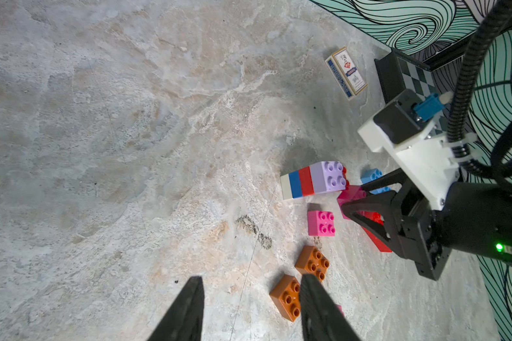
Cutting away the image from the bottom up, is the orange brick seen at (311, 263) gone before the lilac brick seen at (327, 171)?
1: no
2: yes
2: yes
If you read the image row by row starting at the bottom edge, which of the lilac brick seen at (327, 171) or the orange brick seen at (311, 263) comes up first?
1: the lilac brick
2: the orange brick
2: the orange brick
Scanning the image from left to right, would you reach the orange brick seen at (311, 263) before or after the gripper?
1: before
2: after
2: after
